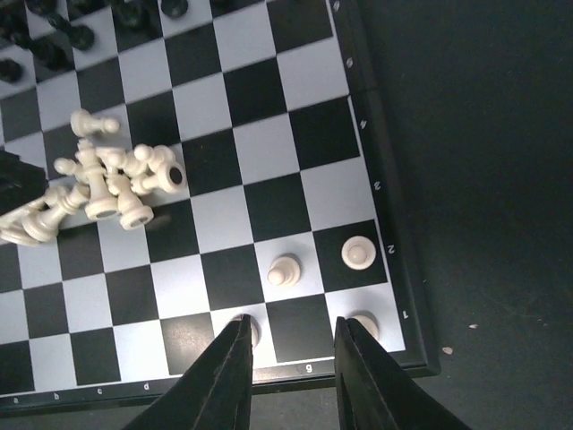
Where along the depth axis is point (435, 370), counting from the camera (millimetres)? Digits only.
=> 163
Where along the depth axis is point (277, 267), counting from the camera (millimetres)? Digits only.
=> 174
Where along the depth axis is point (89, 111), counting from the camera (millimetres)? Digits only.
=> 213
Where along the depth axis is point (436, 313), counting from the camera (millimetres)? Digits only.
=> 178
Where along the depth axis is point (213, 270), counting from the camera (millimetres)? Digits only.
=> 189
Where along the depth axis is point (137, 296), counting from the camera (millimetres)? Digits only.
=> 200
